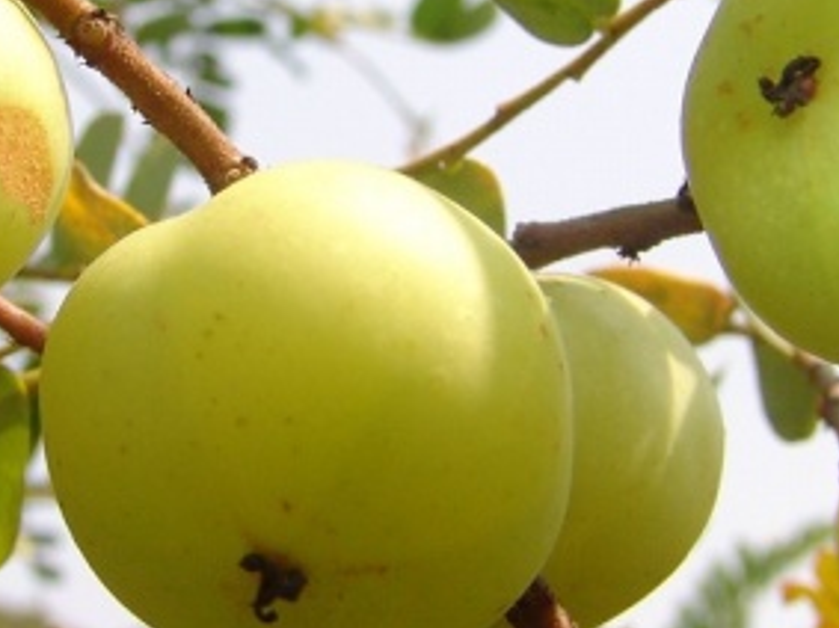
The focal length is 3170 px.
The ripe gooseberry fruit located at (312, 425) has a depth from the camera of 0.17 m.
